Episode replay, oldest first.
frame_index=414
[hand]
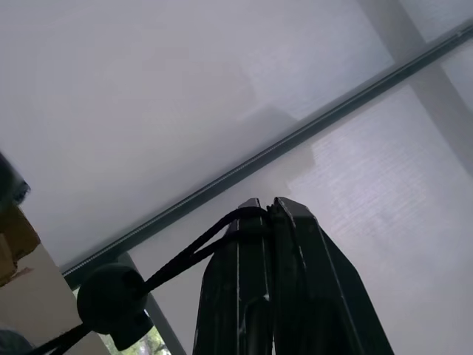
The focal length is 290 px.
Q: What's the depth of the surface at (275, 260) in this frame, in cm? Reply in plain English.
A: The estimated depth of the surface at (275, 260) from the camera is 7.3 centimeters.
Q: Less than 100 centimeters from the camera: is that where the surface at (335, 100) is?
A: Yes
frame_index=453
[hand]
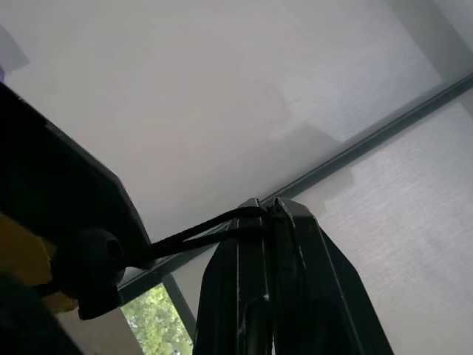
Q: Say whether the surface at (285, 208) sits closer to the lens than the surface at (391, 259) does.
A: Yes
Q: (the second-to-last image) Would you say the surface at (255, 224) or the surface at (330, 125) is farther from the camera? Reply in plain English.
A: Between the surface at (330, 125) and the surface at (255, 224), the one that lies farther from the camera is the surface at (330, 125).
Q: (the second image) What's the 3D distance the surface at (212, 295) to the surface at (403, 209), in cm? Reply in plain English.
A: The Euclidean distance from the surface at (212, 295) to the surface at (403, 209) measures 69.0 centimeters.
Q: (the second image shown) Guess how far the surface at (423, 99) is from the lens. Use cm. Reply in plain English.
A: Along the camera's viewing axis, the surface at (423, 99) is 69.6 centimeters out.
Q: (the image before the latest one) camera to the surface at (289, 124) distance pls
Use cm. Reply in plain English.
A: Relative to the camera, the surface at (289, 124) sits at a depth of 68.5 centimeters.
